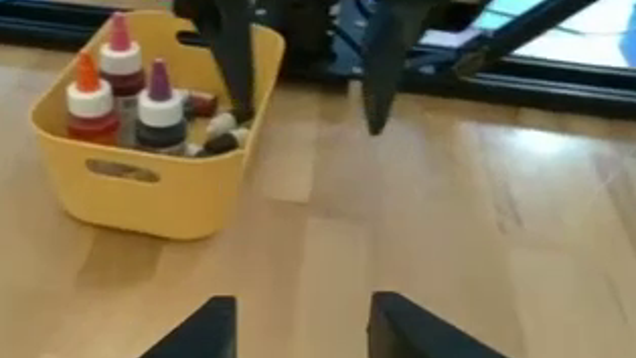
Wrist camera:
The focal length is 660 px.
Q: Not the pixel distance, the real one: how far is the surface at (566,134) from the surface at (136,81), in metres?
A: 0.387 m
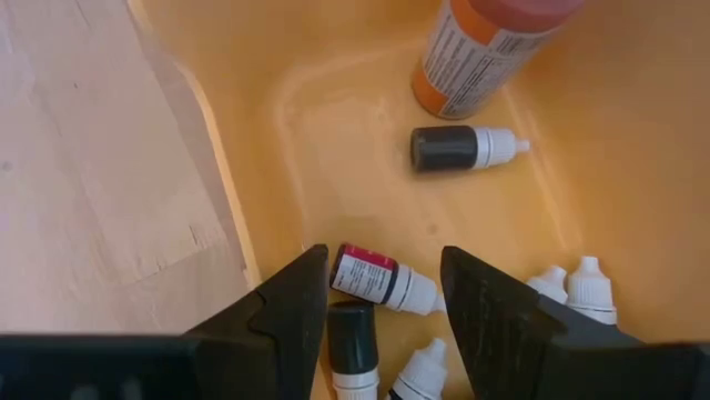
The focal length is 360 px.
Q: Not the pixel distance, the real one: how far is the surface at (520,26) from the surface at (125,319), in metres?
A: 0.180 m
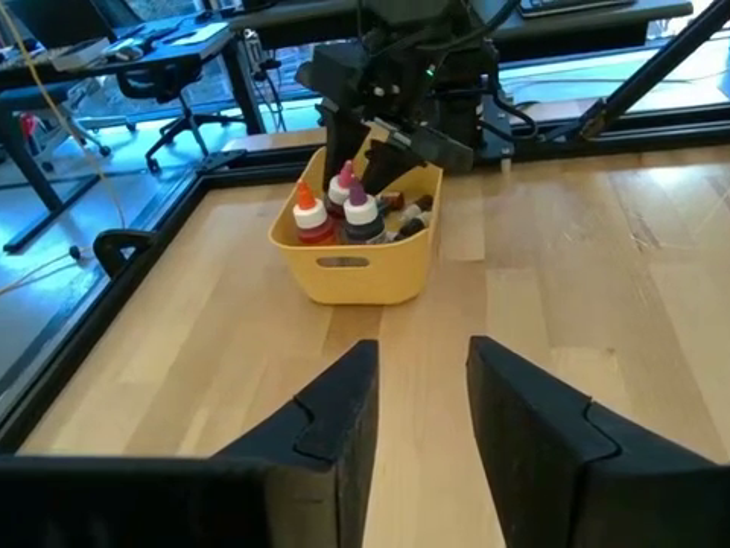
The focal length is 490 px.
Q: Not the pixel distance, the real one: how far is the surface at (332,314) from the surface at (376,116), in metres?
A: 0.179 m
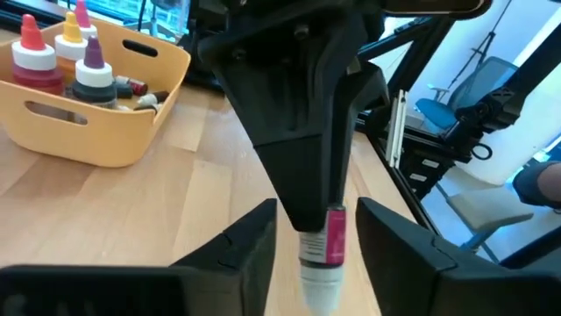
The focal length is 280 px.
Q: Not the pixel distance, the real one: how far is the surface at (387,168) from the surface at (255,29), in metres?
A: 0.470 m
